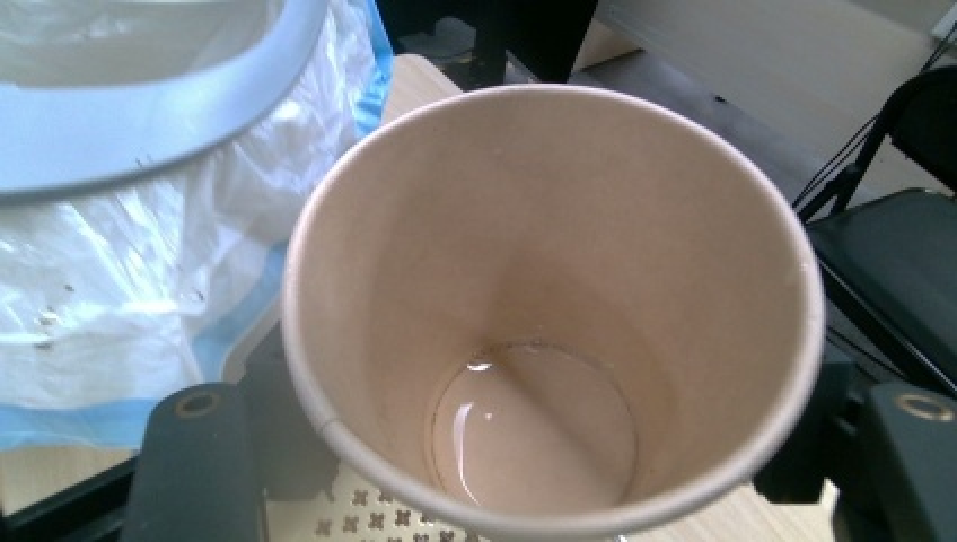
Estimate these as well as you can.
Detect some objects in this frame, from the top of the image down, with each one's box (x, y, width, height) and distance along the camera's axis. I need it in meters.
1. trash bin with plastic bag: [0, 0, 390, 449], 0.135 m
2. black folding chair: [797, 65, 160, 332], 0.825 m

